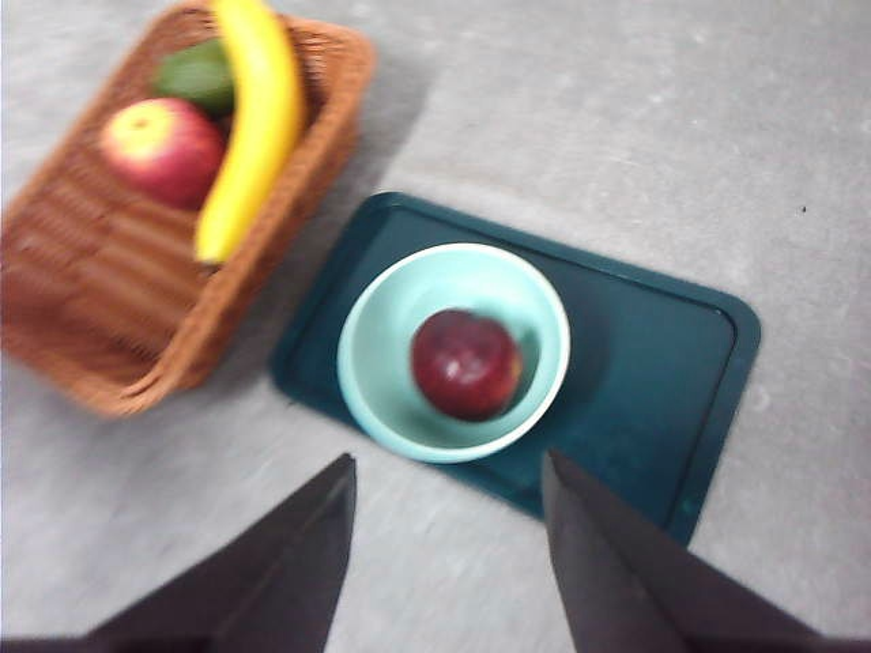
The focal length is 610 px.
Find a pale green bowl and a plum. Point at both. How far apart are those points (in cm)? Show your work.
Pale green bowl: at (373, 374), depth ≈ 34.3 cm
Plum: at (467, 363), depth ≈ 31.3 cm
Difference in the image plane ≈ 5.2 cm
Depth difference = 34.3 − 31.3 = 3.0 cm
Straight-line distance = √(difference in the image plane² + depth difference²) = √(5.2² + 3.0²) = 6.0 cm
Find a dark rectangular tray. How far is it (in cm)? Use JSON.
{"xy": [653, 396], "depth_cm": 34.4}
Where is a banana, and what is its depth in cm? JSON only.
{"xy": [253, 121], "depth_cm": 40.7}
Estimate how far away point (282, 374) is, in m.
0.393
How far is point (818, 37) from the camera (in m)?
0.420
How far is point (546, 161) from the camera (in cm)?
42.5
